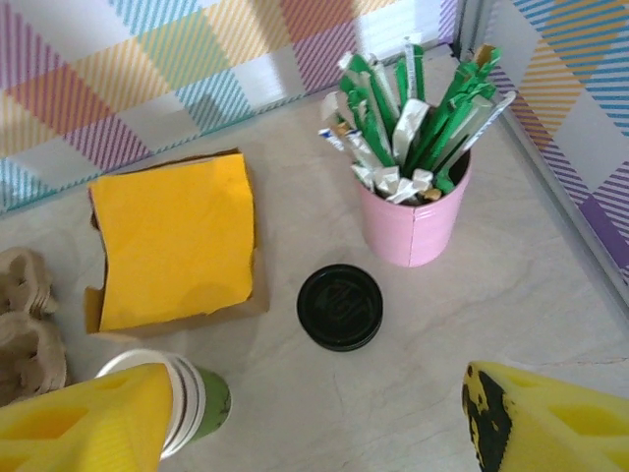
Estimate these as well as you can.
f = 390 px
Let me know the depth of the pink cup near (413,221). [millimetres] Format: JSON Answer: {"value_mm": 334}
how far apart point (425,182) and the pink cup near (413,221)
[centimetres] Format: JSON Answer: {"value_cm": 8.3}
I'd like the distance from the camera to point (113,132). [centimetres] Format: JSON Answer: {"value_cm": 56.0}
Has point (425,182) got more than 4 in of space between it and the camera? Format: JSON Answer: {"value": true}
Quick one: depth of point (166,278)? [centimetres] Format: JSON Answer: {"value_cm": 46.8}
